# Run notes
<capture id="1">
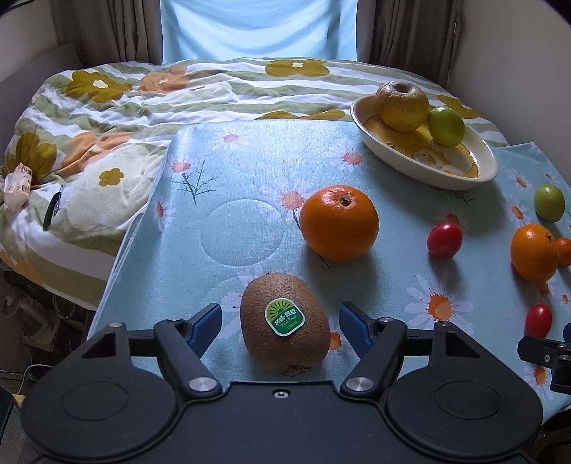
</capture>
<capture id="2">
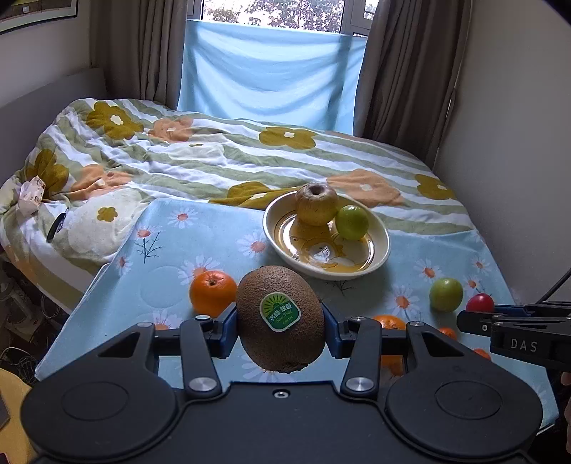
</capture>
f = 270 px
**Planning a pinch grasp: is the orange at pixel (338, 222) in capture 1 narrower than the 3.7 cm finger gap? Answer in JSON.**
{"estimate": false}

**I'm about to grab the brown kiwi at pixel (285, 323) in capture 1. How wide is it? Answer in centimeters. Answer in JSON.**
{"estimate_cm": 4.6}

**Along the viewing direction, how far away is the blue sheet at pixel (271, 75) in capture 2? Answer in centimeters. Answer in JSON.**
{"estimate_cm": 135.1}

